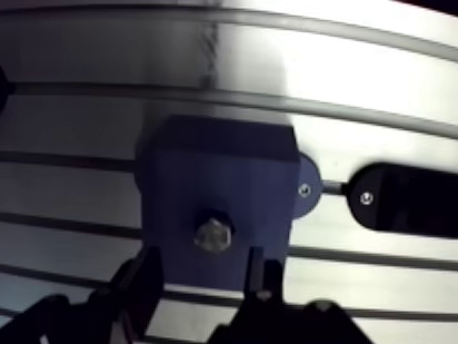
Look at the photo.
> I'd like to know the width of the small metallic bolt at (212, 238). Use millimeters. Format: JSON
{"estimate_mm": 17}
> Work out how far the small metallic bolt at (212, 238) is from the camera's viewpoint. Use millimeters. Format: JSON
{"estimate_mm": 200}
